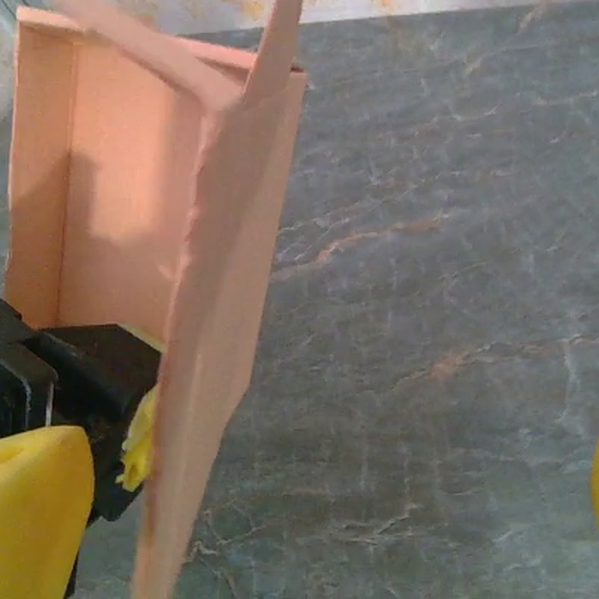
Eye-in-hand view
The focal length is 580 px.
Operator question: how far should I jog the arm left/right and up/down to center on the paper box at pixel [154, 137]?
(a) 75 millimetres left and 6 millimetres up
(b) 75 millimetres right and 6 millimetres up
(a) 75 millimetres left and 6 millimetres up
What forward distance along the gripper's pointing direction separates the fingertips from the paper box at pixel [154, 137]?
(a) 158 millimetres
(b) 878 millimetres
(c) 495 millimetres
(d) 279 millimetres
(a) 158 millimetres
